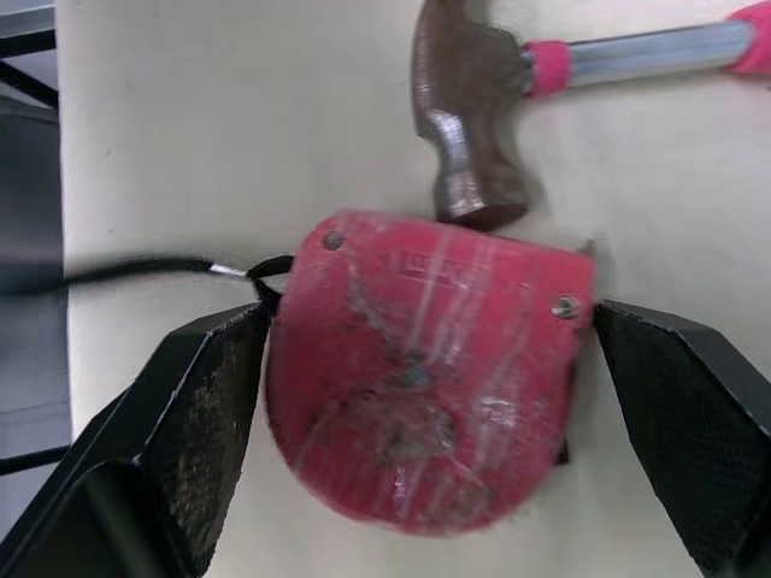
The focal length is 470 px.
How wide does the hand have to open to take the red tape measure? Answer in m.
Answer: 0.06 metres
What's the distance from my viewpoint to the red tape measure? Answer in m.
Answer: 0.09 metres
